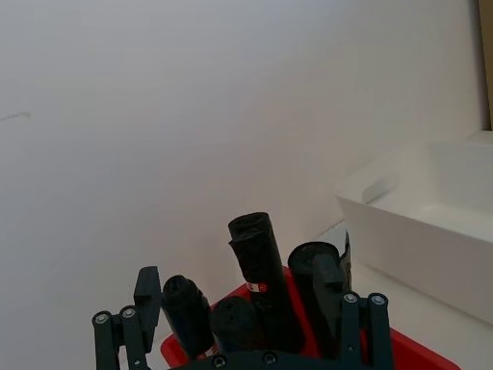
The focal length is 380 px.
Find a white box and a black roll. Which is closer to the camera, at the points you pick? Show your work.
White box: at (436, 211), depth: about 59.2 cm
Black roll: at (254, 246), depth: about 40.4 cm
Comparison: 40.4 < 59.2
Answer: black roll
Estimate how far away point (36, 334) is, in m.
0.451
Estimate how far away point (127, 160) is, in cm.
48.2
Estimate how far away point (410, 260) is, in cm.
44.5
